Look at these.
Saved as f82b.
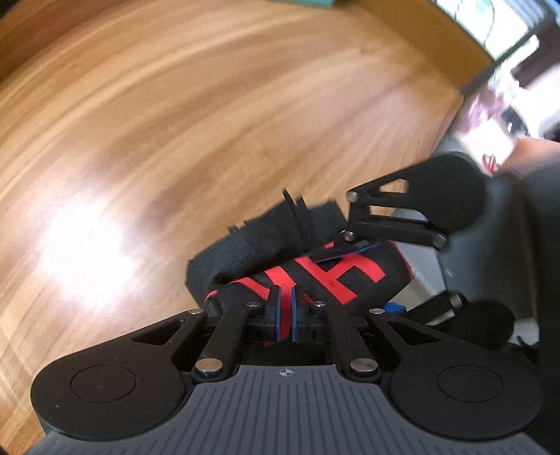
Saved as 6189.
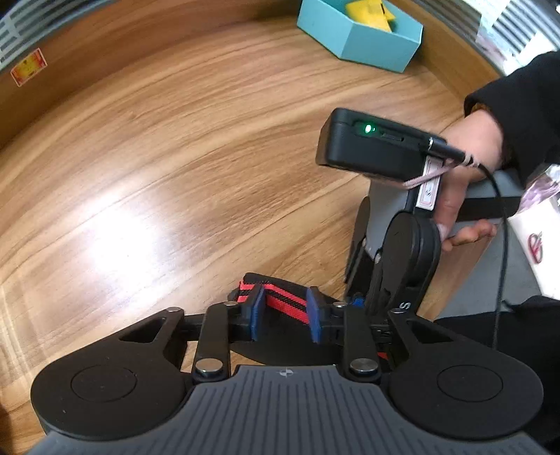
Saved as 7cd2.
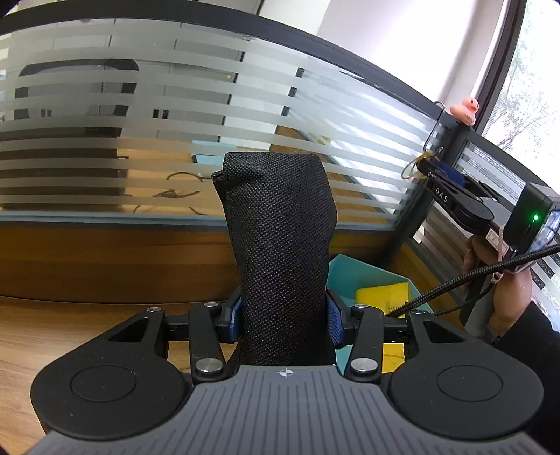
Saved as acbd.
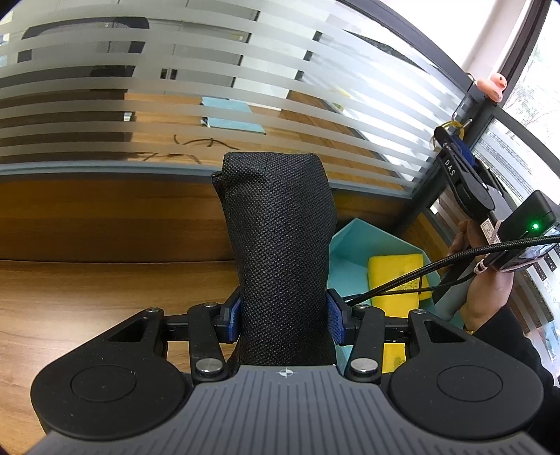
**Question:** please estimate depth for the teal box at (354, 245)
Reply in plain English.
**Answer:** Roughly 46.5 cm from the viewpoint.

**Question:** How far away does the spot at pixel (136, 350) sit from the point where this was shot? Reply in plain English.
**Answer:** It's 6.4 cm away.

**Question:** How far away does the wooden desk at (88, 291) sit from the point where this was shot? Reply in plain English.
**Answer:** It's about 27.6 cm away.

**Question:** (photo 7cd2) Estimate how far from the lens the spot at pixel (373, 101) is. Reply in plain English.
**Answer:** Somewhere near 25.9 cm.

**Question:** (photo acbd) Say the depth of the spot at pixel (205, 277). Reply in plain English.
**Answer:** 37.0 cm from the camera.

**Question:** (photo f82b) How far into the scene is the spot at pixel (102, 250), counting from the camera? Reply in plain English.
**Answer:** Roughly 19.4 cm.

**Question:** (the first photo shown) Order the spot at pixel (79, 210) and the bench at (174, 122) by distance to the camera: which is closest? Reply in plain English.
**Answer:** The spot at pixel (79, 210), I think.

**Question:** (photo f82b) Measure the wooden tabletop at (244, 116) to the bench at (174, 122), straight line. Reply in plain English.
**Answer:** 7.8 cm

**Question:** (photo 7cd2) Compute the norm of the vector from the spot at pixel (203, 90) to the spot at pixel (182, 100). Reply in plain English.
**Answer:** The distance is about 2.1 cm.

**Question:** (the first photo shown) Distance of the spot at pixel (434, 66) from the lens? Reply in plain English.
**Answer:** About 46.7 cm from the camera.

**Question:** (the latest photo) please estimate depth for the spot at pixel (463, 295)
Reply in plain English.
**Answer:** 25.7 cm, roughly.

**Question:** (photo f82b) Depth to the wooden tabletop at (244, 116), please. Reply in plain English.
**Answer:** Roughly 26.9 cm from the viewpoint.

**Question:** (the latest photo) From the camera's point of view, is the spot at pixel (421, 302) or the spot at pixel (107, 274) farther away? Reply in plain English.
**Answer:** The spot at pixel (421, 302) is the more distant one.

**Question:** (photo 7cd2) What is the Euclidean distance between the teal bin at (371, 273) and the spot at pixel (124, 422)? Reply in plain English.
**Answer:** Approximately 44.7 cm.

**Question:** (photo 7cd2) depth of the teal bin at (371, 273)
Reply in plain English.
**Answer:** Approximately 44.2 cm.

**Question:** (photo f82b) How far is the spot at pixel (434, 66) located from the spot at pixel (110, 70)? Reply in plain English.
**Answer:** approx 67.1 cm

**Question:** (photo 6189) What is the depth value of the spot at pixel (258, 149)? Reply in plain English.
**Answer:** 32.5 cm, roughly.

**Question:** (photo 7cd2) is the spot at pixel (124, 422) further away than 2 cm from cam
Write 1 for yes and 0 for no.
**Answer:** 1

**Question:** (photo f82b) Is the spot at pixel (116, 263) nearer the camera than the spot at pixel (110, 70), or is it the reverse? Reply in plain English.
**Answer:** The spot at pixel (116, 263) is nearer the lens.

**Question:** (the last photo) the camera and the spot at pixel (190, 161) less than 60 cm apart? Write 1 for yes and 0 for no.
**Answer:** 1

